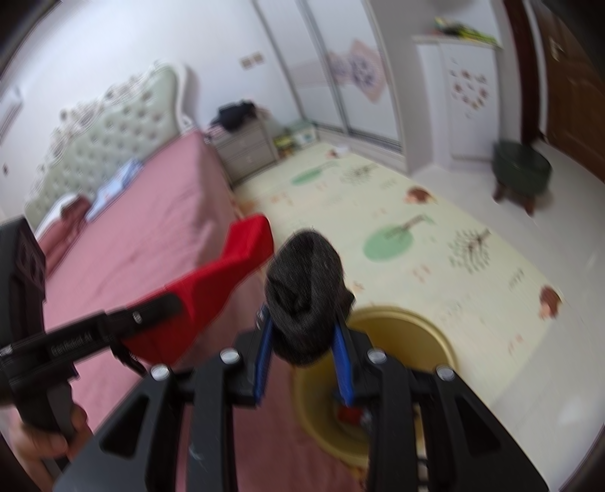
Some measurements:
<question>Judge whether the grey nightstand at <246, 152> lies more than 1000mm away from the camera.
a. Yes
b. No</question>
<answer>a.</answer>
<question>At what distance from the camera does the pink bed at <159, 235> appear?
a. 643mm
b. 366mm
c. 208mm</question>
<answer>b.</answer>
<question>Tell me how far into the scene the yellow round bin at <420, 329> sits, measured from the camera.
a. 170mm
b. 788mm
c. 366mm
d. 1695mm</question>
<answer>c.</answer>
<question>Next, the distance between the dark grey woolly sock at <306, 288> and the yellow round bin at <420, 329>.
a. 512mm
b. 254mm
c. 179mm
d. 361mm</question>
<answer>d.</answer>
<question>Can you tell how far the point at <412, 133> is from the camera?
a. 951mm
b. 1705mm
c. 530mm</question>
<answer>a.</answer>
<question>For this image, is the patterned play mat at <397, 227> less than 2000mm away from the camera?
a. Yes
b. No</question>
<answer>a.</answer>
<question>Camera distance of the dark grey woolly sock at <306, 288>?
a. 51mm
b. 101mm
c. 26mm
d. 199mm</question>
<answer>b.</answer>
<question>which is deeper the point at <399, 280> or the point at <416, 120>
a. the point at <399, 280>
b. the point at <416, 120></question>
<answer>b.</answer>
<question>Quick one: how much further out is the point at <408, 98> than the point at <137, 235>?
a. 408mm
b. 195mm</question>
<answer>a.</answer>
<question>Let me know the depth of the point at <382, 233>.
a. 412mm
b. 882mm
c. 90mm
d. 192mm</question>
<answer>b.</answer>
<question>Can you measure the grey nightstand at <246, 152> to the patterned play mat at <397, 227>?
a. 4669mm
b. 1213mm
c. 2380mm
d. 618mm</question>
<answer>b.</answer>
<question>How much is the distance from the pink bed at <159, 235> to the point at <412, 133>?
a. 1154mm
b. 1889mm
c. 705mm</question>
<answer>a.</answer>
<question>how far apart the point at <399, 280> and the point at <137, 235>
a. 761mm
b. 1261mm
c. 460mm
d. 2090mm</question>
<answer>a.</answer>
